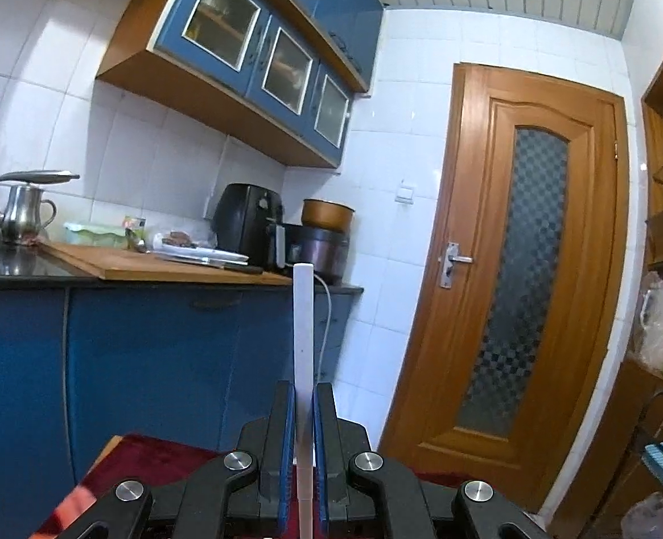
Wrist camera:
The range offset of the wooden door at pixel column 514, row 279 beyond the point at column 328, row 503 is 120 cm.
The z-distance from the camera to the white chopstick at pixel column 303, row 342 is 12 cm.
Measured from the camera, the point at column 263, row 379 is 103 cm away.
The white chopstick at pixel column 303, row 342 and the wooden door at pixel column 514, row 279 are 137 cm apart.
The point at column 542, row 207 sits 123 cm from the camera.
